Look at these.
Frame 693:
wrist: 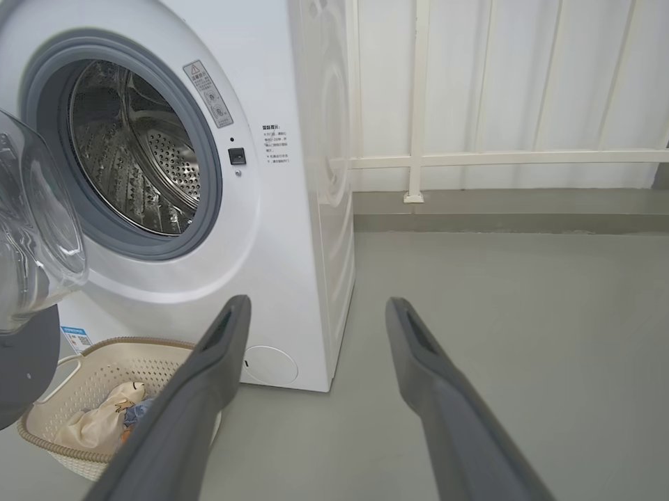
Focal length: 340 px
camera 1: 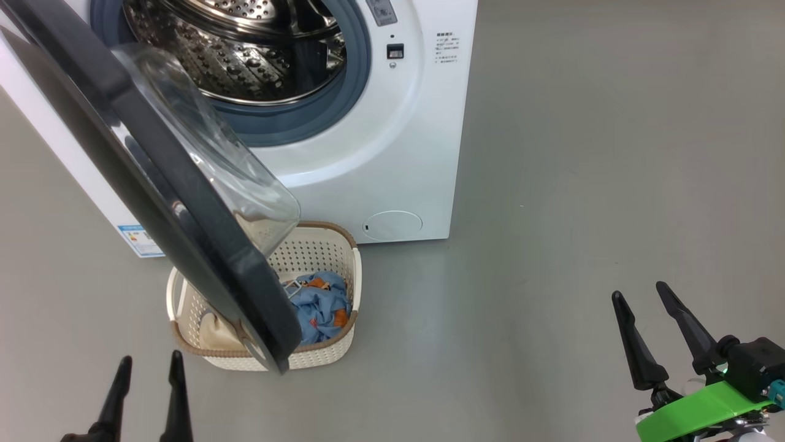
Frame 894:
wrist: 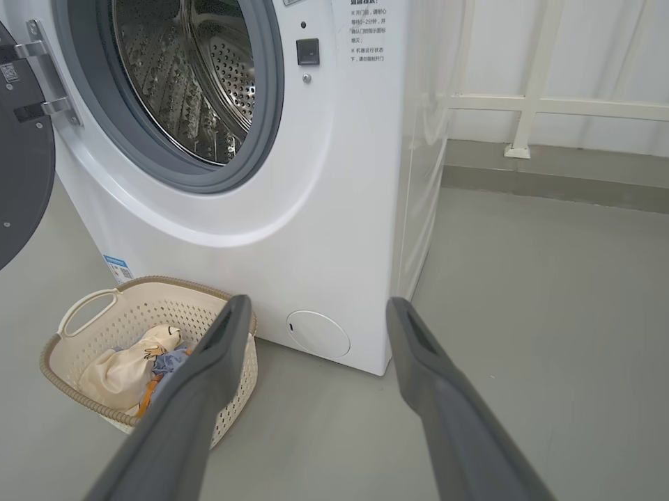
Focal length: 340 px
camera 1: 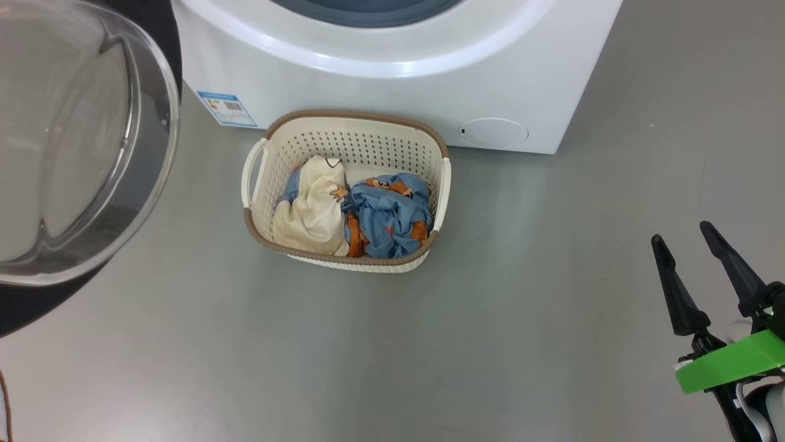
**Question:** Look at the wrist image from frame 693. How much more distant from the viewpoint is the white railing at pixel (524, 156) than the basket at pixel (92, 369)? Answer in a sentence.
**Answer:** Compared with the basket at pixel (92, 369), the white railing at pixel (524, 156) is farther from the lens by 533mm.

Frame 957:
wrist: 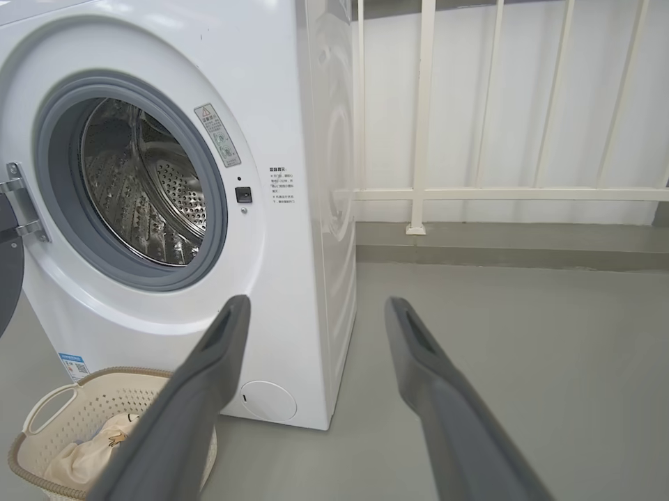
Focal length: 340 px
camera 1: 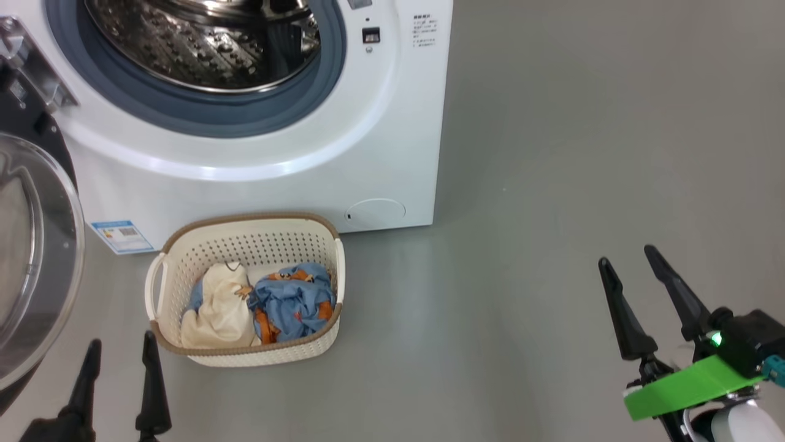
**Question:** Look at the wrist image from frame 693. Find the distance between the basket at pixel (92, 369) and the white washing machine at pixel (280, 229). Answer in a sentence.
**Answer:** Taking depth into account, the basket at pixel (92, 369) and the white washing machine at pixel (280, 229) are 467mm apart.

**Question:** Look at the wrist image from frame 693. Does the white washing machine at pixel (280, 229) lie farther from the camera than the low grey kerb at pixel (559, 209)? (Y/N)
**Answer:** N.

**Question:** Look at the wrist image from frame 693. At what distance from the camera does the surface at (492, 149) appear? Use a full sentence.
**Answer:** The distance from the camera to the surface at (492, 149) comes out to 1177mm.

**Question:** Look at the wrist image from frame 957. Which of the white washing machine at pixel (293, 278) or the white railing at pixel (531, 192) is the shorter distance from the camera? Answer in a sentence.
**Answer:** Of the white washing machine at pixel (293, 278) and the white railing at pixel (531, 192), the one in front from the camera's view is the white washing machine.

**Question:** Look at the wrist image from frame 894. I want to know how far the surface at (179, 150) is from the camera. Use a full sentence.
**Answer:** The distance from the camera to the surface at (179, 150) comes out to 486mm.

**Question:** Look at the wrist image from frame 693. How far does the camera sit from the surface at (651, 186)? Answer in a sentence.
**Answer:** The camera sees the surface at (651, 186) at a depth of 1173mm.

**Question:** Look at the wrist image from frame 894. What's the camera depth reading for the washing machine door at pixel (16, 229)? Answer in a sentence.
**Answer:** Measured from the camera, the washing machine door at pixel (16, 229) is 435mm away.

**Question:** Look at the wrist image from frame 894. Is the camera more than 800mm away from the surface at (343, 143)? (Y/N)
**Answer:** N.

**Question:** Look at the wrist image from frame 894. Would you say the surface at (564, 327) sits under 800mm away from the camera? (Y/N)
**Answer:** Y.

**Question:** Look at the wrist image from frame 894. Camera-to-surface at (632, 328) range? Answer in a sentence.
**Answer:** The distance between the lens and the surface at (632, 328) is 597mm.

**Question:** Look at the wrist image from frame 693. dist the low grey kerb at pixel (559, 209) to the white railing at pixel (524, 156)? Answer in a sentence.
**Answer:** The direct distance between the low grey kerb at pixel (559, 209) and the white railing at pixel (524, 156) works out to 198mm.

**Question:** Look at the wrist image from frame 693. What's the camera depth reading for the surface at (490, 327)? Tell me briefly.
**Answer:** The surface at (490, 327) sits 774mm from the camera.

